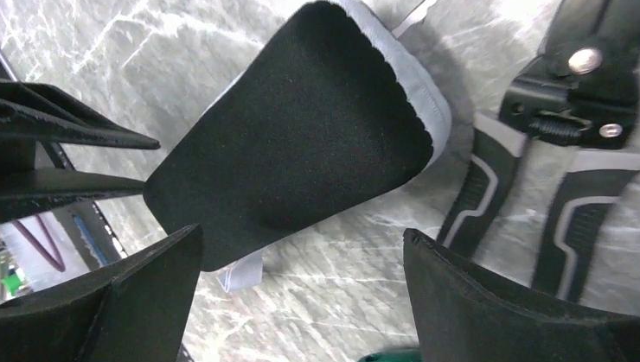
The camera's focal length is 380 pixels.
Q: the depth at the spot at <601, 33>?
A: About 11.4 cm
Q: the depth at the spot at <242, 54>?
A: About 21.4 cm
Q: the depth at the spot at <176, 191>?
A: About 19.9 cm
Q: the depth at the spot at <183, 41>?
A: About 24.0 cm
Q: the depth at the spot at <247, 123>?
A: About 15.3 cm
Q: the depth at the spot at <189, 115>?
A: About 26.0 cm
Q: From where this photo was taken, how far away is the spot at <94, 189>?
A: About 22.0 cm
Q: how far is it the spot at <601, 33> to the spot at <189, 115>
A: About 22.8 cm
